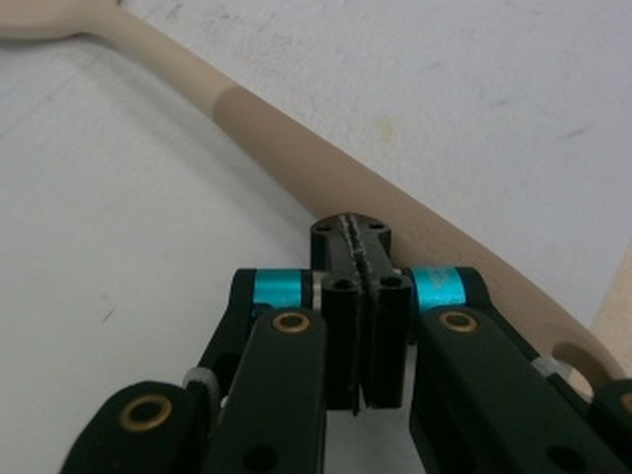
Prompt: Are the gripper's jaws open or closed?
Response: The gripper's jaws are closed, with their tips pressed together.

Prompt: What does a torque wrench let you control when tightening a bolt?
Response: It lets you control how much turning force is applied to the bolt.

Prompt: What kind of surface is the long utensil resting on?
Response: A scuffed, whitish flat surface

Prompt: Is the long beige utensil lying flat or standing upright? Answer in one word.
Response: Flat

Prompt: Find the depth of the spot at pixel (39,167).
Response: 15.2 centimetres

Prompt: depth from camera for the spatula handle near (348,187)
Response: 10.0 centimetres

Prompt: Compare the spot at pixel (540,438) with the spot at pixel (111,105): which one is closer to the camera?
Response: The spot at pixel (540,438)

